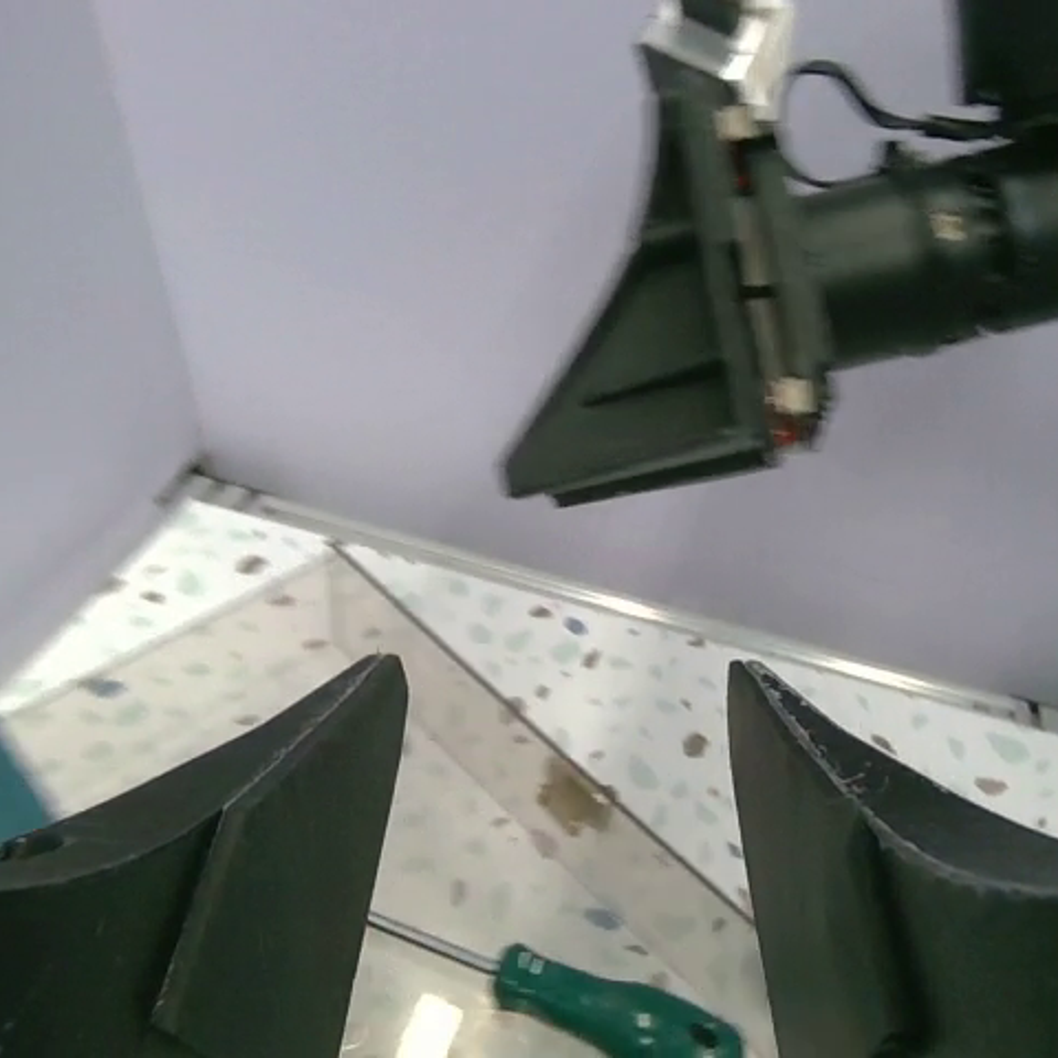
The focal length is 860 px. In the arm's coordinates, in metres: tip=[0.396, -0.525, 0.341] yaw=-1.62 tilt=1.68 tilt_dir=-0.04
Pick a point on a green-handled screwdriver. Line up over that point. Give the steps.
Green-handled screwdriver: pixel (629, 1019)
Spot straight below the gripper: below the picture
Gap right in the picture ≈ 0.038 m
Gap up in the picture ≈ 0.024 m
Picture right, in the arm's axes = (cos(yaw), sin(yaw)) = (cos(-1.62), sin(-1.62)) = (-0.049, -0.999)
Picture up, in the arm's axes = (-sin(yaw), cos(yaw)) = (0.999, -0.049)
Move = gap right · picture right + gap up · picture up = 0.038 · (-0.049, -0.999) + 0.024 · (0.999, -0.049) = (0.022, -0.039) m
Target = tip + move = (0.396, -0.525) + (0.022, -0.039) = (0.418, -0.564) m
Length of the move = √(0.022² + (-0.039)²) = 0.045 m
Lined up to begin with (within 0.02 m)? 0.045 ≥ 0.02, so no
